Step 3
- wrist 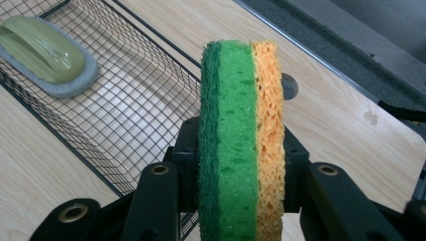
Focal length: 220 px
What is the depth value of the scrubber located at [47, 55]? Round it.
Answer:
~0.27 m
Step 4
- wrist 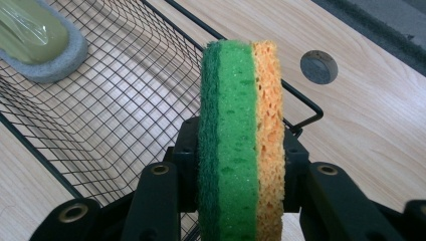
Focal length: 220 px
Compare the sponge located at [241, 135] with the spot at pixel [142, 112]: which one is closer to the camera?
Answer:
the sponge located at [241, 135]
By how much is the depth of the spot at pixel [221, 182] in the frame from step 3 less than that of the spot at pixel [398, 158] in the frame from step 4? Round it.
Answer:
0.18 m
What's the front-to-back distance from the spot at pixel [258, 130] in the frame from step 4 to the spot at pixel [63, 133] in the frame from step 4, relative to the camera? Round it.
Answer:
~0.16 m
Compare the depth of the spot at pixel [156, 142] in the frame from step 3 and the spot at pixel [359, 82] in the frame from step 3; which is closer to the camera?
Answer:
the spot at pixel [156, 142] in the frame from step 3
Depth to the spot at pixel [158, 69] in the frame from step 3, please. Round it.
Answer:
~0.33 m
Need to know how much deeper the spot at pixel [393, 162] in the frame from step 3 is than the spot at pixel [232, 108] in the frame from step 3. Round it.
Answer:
~0.27 m
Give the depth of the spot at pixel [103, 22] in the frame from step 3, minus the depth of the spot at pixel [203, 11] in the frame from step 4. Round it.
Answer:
0.06 m
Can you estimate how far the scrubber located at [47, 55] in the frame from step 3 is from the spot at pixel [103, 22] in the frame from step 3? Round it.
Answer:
~0.11 m
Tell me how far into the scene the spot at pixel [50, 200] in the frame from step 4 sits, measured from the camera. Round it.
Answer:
~0.21 m
